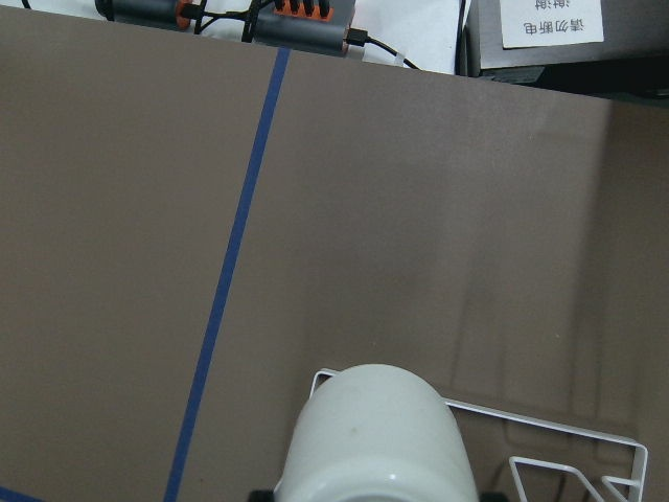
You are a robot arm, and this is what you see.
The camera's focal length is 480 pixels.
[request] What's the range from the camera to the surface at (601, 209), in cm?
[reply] 35 cm
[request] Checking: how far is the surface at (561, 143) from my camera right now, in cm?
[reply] 36 cm
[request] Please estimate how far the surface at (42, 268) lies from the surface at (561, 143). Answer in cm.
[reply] 42 cm
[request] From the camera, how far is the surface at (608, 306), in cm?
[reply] 34 cm
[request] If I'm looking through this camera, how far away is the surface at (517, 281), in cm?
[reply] 35 cm
